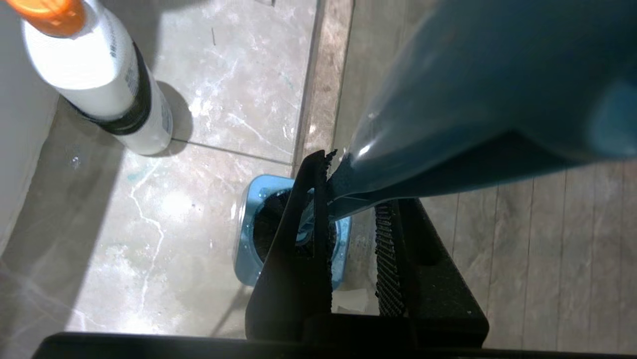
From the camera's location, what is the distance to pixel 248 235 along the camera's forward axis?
0.878 ft

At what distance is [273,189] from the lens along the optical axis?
0.281 metres

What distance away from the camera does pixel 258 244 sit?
0.874 ft
